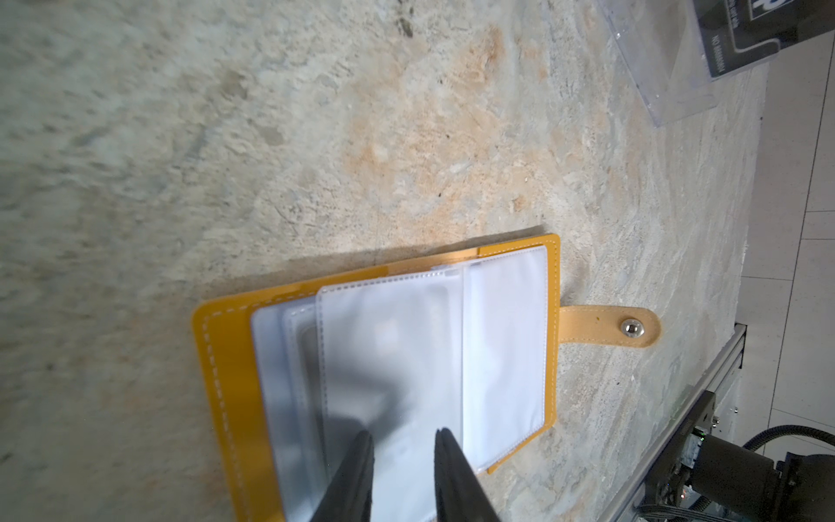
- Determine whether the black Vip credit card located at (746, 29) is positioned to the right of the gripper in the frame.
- Yes.
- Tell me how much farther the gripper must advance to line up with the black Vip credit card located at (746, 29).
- 15.8 cm.
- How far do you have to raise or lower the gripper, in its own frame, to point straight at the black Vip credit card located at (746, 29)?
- Up by 13.2 cm.
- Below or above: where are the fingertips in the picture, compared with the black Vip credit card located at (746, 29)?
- Below.
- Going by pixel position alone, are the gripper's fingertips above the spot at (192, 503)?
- Yes.
